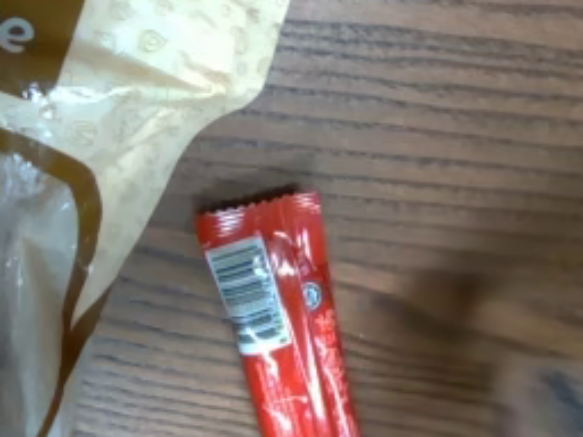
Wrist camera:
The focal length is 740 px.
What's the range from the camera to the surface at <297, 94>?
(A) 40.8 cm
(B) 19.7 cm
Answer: (B)
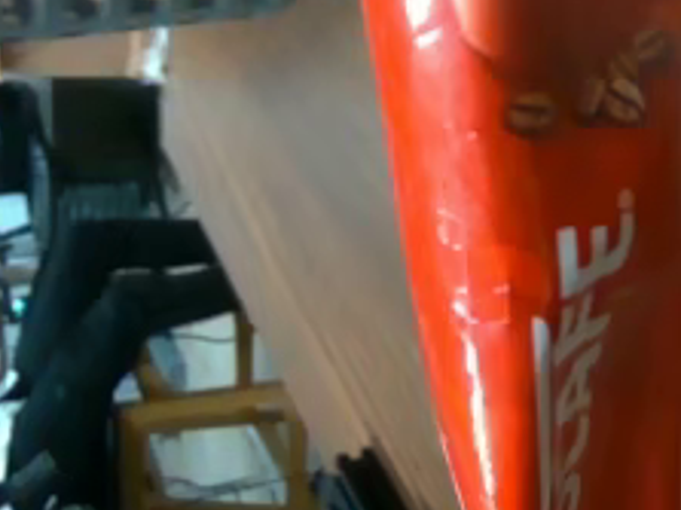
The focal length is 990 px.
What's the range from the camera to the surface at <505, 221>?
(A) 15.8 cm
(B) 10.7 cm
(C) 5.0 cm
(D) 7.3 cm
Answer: (D)
